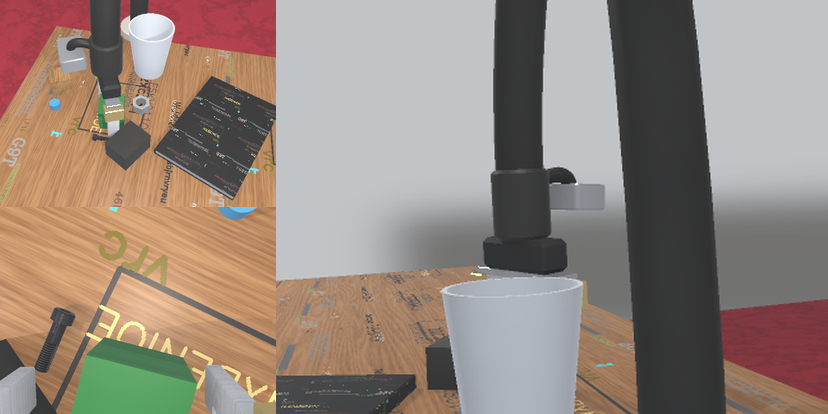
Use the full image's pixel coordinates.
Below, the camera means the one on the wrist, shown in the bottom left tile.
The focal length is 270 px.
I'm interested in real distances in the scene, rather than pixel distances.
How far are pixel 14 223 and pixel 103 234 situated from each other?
0.05 metres

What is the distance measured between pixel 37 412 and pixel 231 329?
0.11 m

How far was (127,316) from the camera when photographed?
0.15 m

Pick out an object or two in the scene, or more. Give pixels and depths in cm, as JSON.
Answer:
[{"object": "bolt", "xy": [54, 337], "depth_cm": 14.7}, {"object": "cube", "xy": [131, 391], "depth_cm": 11.0}]

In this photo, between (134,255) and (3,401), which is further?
(134,255)

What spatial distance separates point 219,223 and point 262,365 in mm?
83

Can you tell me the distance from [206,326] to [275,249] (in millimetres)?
57

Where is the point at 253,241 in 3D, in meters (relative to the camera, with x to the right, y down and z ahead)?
(0.064, -0.038, 0.150)

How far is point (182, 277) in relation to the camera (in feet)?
0.50

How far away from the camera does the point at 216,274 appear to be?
5.97 inches

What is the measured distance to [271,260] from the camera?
150mm

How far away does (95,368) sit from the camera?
0.11 meters

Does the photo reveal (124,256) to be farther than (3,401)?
Yes

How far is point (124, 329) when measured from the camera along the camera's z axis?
155 millimetres

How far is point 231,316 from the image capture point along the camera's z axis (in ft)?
0.50

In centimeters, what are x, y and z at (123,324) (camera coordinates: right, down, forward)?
(-0.8, 0.8, 15.5)

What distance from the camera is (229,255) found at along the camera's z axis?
0.15m
